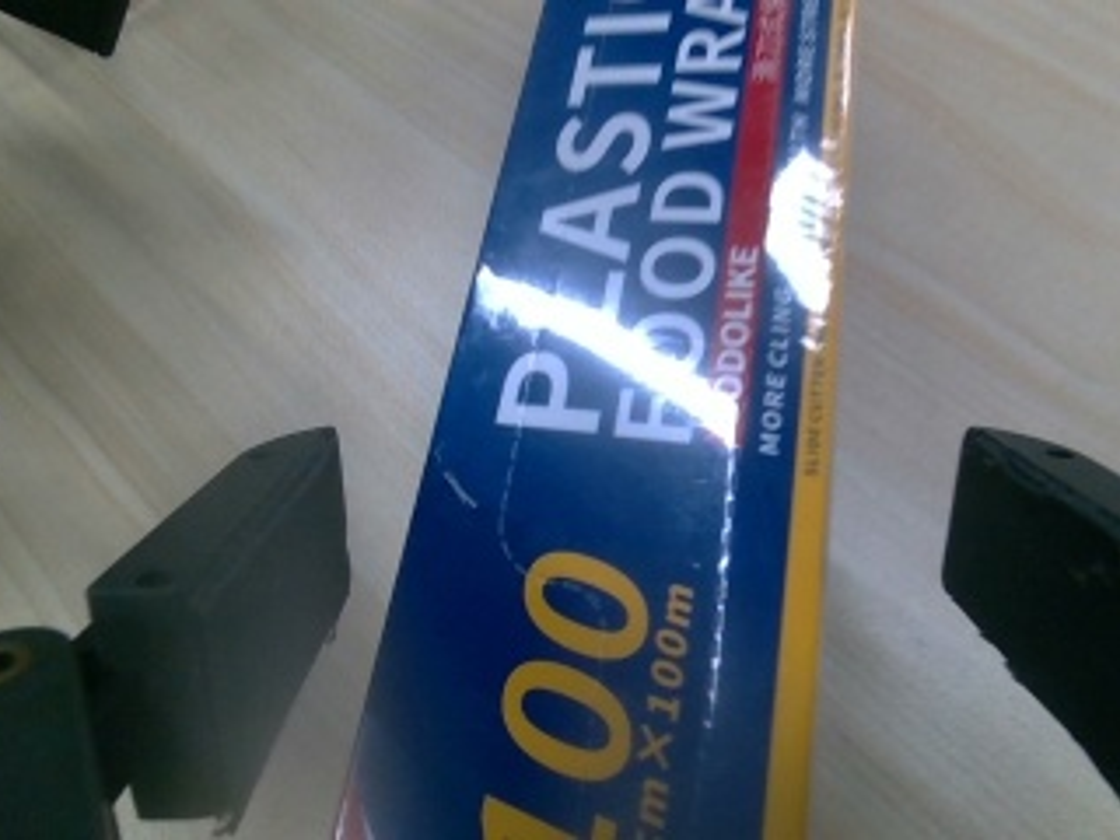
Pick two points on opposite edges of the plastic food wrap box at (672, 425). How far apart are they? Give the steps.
True span ≈ 4.8 cm
Edge pixels: (443, 410), (831, 437)
Apparent span = √((831 − 443)² + (437 − 410)²) = 389 px
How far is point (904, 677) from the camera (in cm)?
13.0
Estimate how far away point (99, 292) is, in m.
0.180
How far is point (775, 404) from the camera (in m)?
0.091
